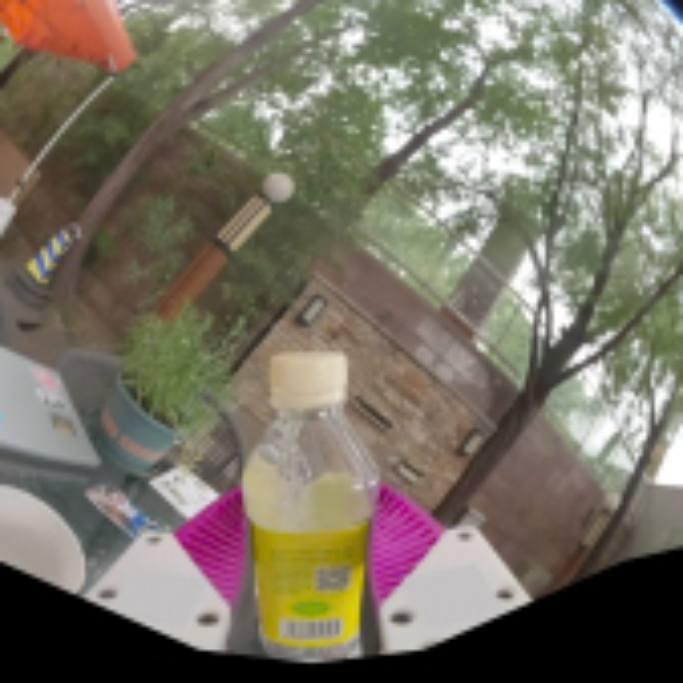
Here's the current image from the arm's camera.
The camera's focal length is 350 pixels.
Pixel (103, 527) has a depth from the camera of 30.5 centimeters.
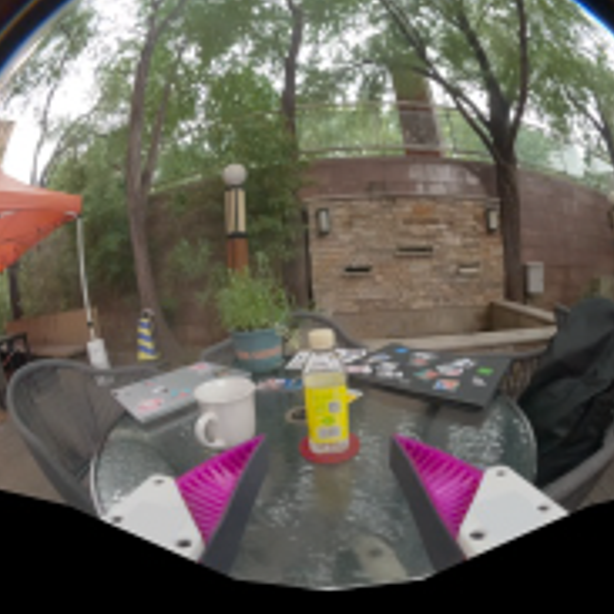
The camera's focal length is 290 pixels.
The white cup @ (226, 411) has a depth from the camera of 37.4 centimeters.
